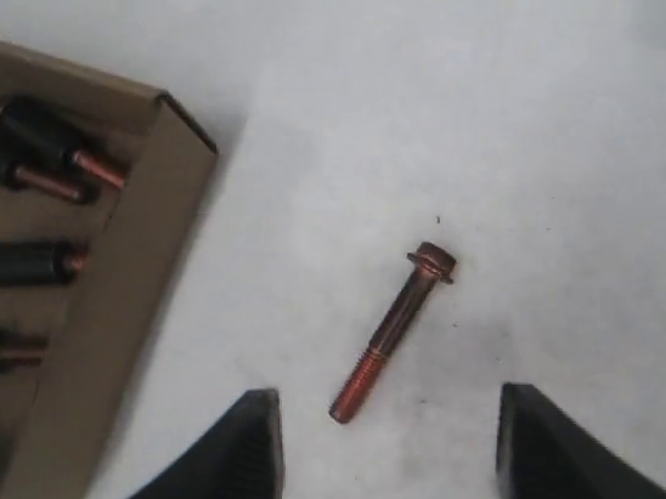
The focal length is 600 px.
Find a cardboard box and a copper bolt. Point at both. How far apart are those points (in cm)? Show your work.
Cardboard box: pixel (103, 316), depth ≈ 21.2 cm
Copper bolt: pixel (393, 334), depth ≈ 23.1 cm
Gap in the image plane ≈ 10.2 cm
Depth gap = 23.1 - 21.2 = 1.9 cm
Total distance = √(gap in the image plane² + depth gap²) = √(10.2² + 1.9²) = 10.4 cm
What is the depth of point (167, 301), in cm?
24.8
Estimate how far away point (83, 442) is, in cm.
22.5
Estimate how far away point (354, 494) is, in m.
0.22
